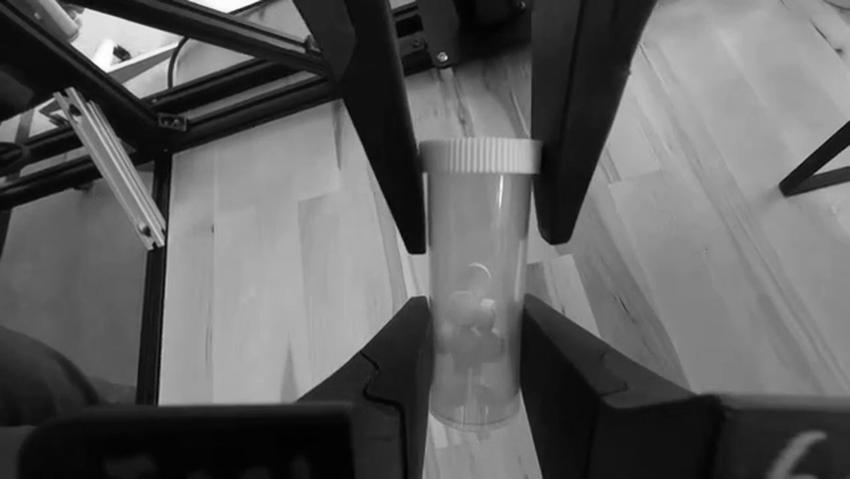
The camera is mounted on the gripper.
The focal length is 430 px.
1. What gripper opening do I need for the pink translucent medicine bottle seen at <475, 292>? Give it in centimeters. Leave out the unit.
2.1
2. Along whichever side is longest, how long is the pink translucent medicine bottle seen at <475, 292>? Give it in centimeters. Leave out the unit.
6.2
